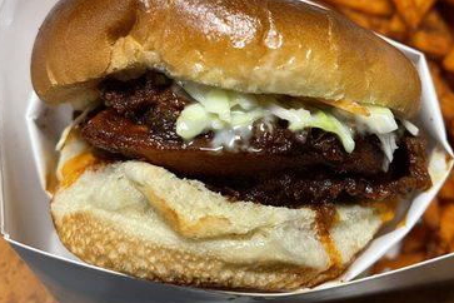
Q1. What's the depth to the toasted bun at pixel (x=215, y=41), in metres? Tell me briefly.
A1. I'd estimate 0.271 m.

